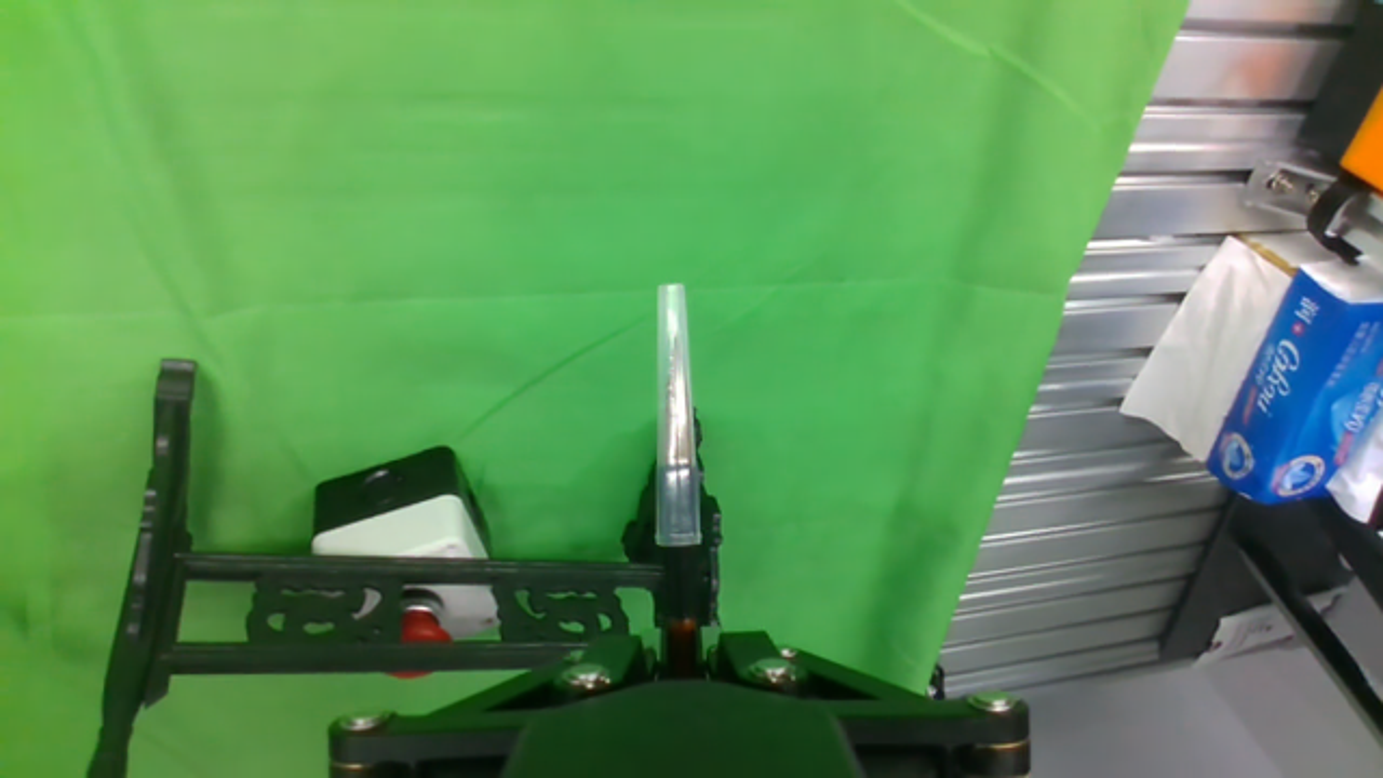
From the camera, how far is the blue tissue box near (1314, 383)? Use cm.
52.7 centimeters
